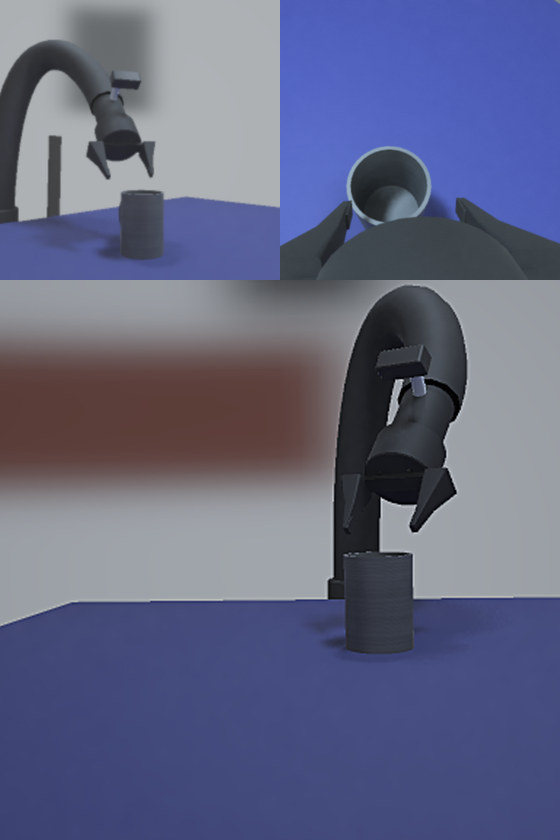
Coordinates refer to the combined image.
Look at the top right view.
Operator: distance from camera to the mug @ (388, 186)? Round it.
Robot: approximately 28cm
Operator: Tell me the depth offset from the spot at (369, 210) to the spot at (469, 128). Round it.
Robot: approximately 7cm
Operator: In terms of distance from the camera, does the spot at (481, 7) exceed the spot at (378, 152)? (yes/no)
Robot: yes
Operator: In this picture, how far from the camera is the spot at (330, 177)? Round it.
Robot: approximately 28cm
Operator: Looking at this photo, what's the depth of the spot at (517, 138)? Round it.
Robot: approximately 33cm
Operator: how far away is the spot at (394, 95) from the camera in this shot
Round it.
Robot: approximately 35cm
